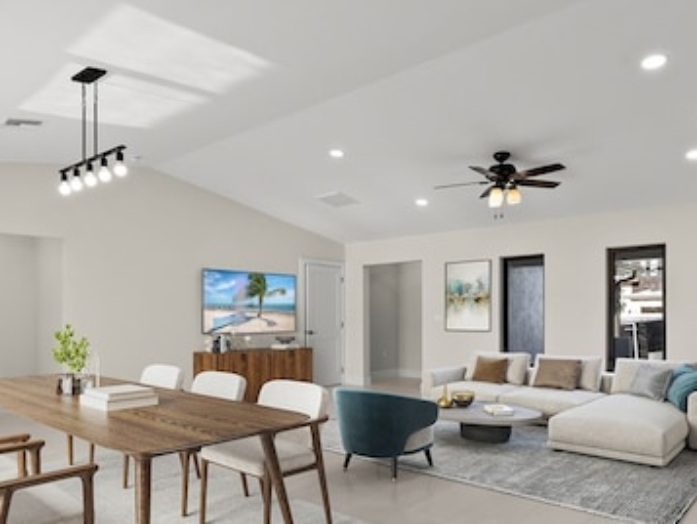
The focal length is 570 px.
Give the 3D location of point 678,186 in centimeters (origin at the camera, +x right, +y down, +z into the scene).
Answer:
(333, -73, 599)

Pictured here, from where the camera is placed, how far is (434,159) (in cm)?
591

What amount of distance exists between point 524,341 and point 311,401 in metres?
5.71

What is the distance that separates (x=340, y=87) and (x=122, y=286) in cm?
375

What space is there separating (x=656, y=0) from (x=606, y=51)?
55 centimetres

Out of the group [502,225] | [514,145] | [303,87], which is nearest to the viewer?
[303,87]

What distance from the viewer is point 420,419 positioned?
4.07 meters

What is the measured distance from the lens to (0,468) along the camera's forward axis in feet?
8.68

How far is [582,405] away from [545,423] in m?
0.73

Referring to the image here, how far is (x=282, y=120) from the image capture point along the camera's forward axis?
5.46 metres

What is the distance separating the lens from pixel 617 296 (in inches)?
274

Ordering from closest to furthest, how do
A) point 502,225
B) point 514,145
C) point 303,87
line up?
point 303,87, point 514,145, point 502,225

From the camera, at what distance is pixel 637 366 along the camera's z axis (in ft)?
19.4

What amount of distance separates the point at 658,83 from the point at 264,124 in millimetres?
3114

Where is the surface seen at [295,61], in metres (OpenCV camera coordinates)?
(-0.35, -1.27, 3.79)

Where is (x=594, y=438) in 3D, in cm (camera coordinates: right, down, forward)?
(198, 144, 453)

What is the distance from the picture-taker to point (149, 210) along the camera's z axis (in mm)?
6873

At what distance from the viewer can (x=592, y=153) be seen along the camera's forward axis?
17.9 ft

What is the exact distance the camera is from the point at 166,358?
6947 mm

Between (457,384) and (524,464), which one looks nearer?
(524,464)

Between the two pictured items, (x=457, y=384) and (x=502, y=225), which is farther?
(x=502, y=225)

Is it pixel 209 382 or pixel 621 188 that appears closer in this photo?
pixel 209 382

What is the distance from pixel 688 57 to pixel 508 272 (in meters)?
4.44
